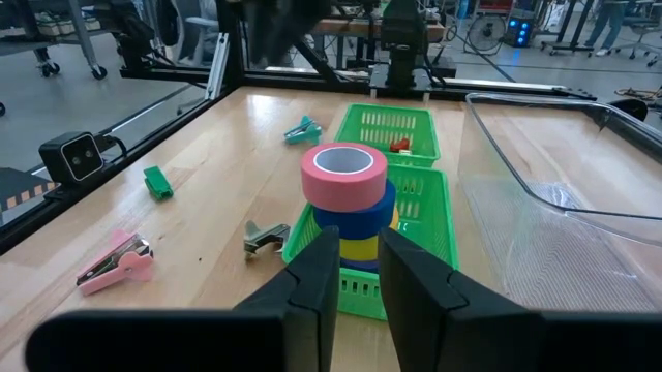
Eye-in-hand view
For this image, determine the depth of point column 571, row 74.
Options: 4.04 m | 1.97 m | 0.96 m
4.04 m
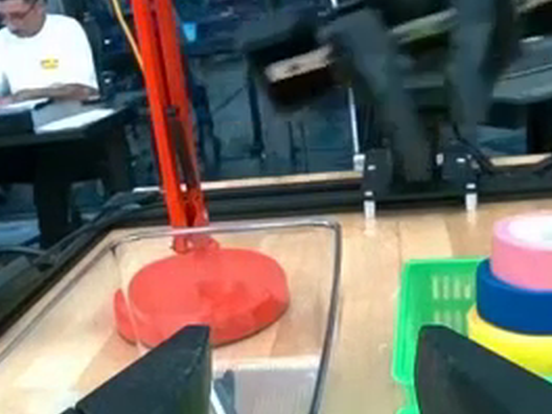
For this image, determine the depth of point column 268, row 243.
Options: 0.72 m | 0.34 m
0.72 m
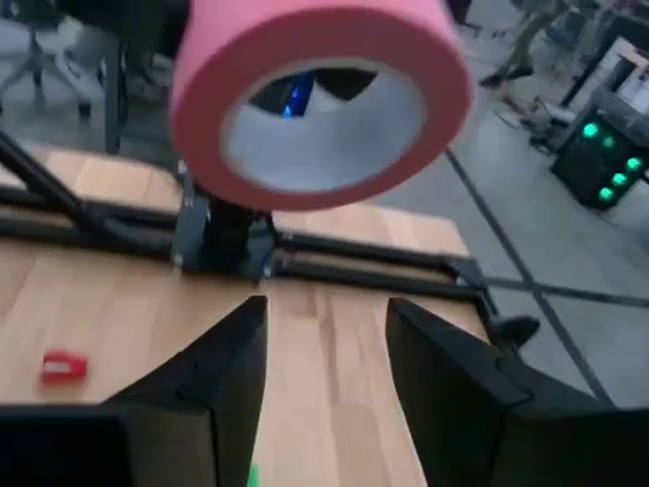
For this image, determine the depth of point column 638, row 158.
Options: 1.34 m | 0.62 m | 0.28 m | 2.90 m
2.90 m
